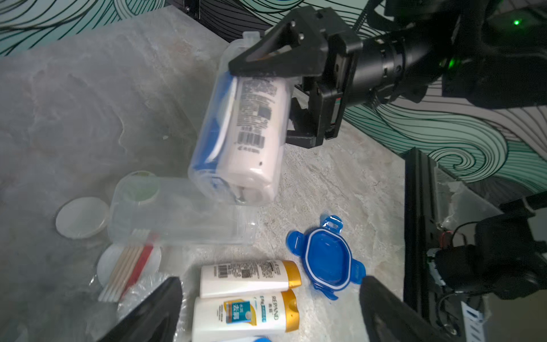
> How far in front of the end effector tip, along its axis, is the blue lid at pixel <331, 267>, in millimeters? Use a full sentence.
For the fingertips to be even with the blue lid at pixel <331, 267>, the arm must advance 135 mm.
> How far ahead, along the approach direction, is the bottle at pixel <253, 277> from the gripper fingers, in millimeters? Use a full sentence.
The along-axis distance from the fingertips to the bottle at pixel <253, 277> works out to 89 mm.
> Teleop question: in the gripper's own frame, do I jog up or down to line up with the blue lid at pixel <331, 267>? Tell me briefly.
You'd move down.
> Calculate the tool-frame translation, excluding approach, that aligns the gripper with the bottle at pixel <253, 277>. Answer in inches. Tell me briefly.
It's 0.7 in to the left and 4.6 in down.
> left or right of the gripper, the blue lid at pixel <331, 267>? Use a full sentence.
From the hand's current position, the blue lid at pixel <331, 267> is to the right.
